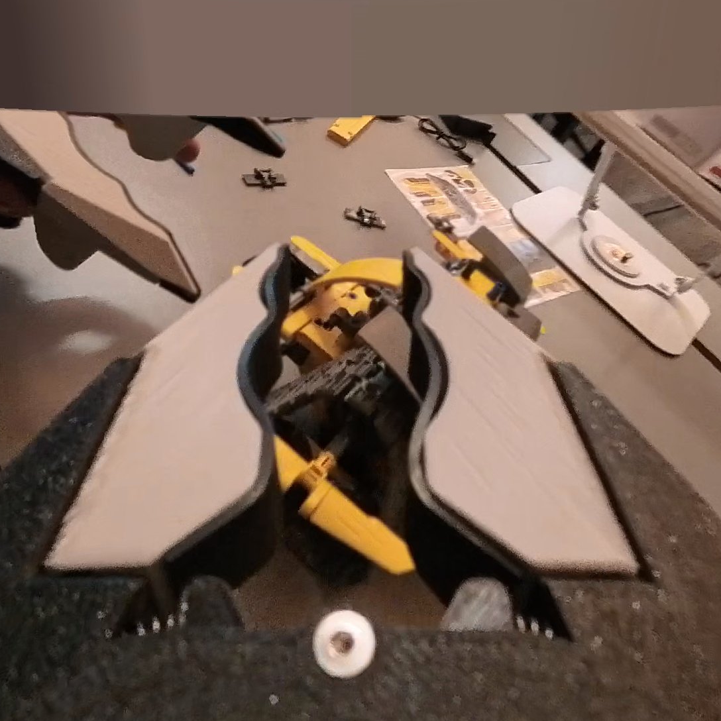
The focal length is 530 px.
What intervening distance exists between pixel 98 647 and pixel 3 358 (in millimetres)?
262

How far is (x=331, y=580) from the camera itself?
10.81 inches

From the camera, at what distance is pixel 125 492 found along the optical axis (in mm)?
73

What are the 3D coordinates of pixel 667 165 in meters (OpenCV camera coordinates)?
(0.257, -0.166, 0.436)

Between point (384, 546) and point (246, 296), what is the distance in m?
0.12

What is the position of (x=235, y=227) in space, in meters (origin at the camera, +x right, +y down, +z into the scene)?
(-0.094, -0.101, 0.389)

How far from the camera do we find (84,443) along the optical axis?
7.9cm

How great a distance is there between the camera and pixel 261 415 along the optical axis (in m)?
0.09

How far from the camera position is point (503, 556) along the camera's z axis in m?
0.07

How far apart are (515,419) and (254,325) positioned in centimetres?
5.0

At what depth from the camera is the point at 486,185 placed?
23.18 inches

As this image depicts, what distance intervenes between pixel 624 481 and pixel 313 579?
224mm

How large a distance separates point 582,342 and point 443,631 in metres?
0.47

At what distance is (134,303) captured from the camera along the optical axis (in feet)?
1.04

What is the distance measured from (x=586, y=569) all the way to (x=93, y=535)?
0.06m

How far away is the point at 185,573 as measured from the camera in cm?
6.7

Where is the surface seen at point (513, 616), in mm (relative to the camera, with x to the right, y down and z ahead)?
(17, 29, 65)

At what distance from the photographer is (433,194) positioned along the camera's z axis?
0.53 m
